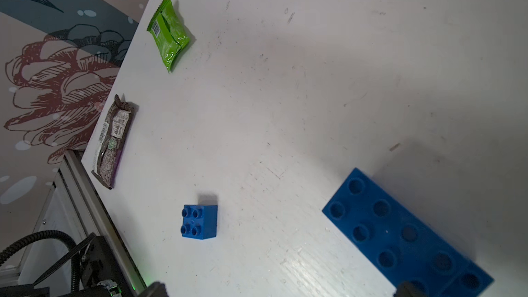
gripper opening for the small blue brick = 1.4 inches
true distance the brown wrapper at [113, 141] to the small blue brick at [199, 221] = 8.5 inches
